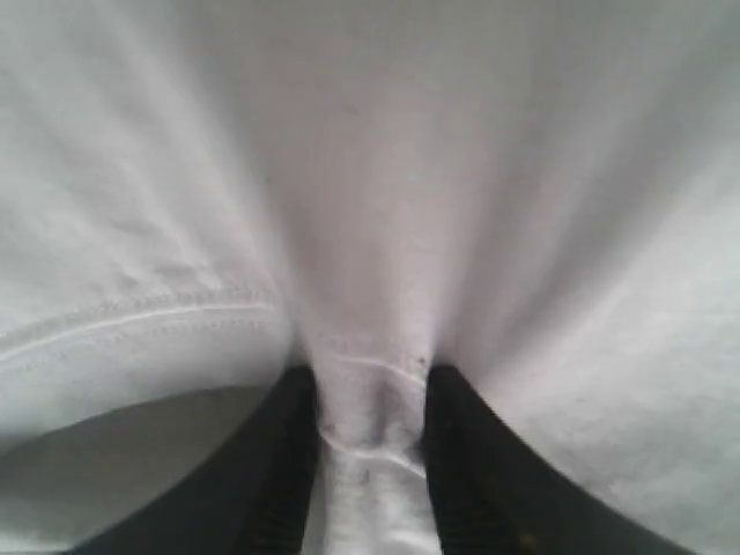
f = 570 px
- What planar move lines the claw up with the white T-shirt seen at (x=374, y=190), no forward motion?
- right 0.2 cm / up 4.6 cm
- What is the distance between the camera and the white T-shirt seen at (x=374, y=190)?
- about 10.5 cm
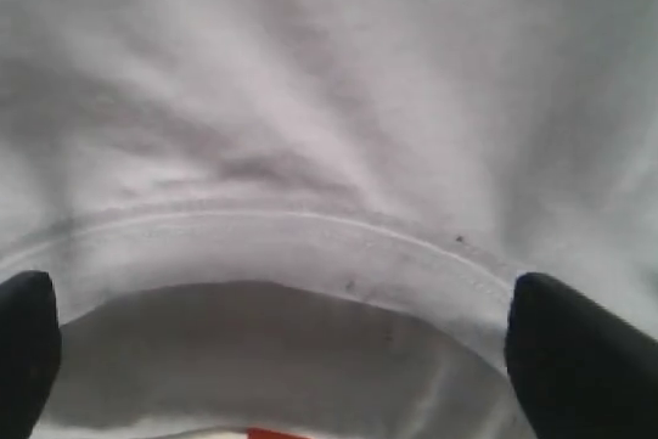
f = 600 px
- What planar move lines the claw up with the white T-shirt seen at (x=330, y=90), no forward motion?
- right 1.2 cm / up 3.6 cm
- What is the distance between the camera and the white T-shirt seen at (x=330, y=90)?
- about 14.1 cm
